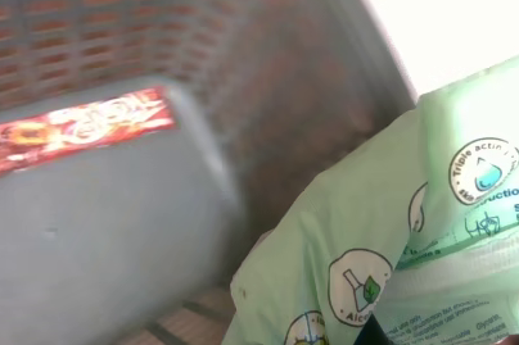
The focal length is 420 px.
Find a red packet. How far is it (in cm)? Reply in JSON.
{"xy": [5, 148], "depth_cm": 35.5}
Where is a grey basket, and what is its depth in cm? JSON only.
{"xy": [49, 257], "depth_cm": 36.3}
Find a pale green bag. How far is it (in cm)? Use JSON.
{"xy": [486, 162], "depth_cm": 7.1}
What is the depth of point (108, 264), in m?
0.383
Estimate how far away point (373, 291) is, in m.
0.069
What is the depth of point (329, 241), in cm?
7.2
